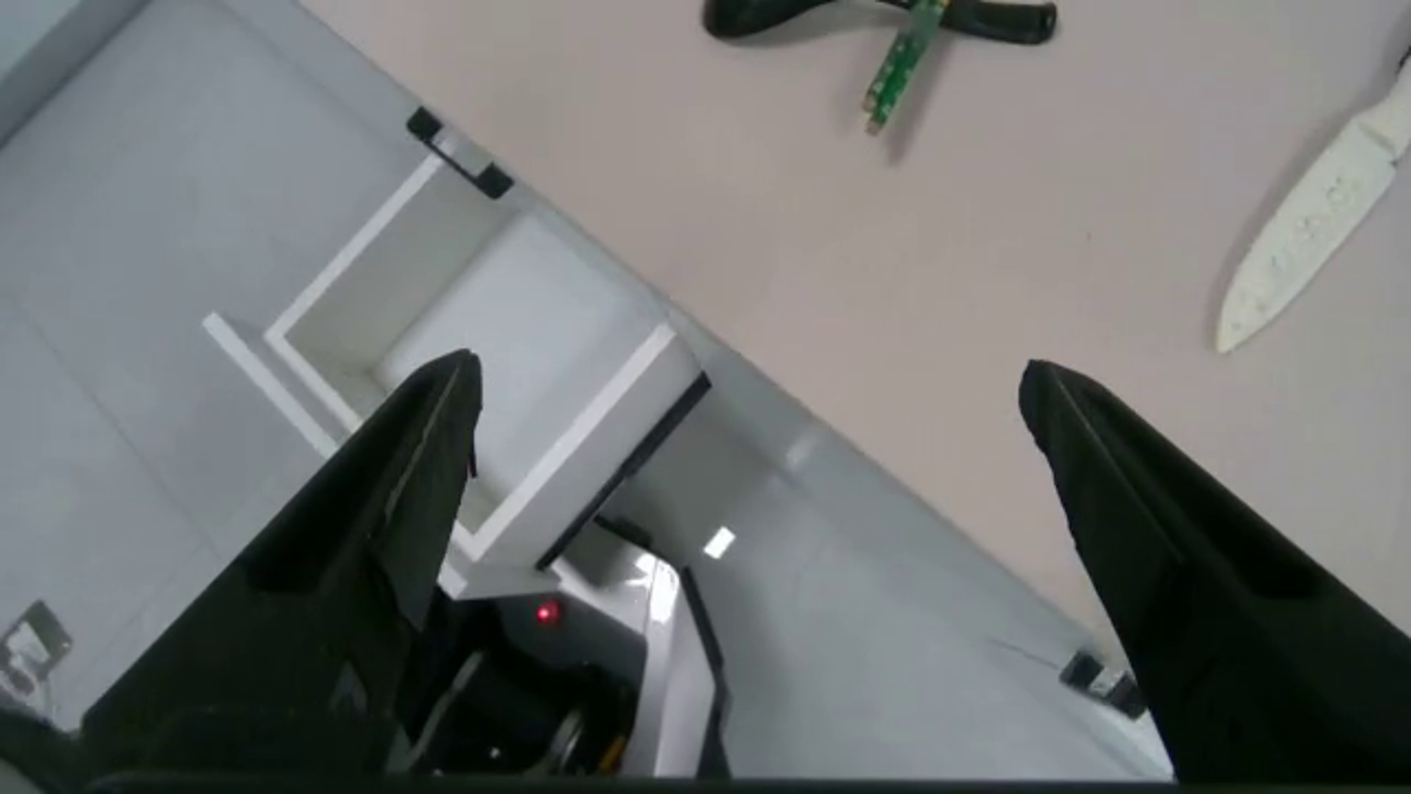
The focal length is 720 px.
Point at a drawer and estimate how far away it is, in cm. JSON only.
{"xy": [468, 272], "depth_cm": 85.4}
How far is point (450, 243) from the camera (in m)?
0.807
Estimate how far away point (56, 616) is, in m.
1.326
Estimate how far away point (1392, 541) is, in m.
0.310
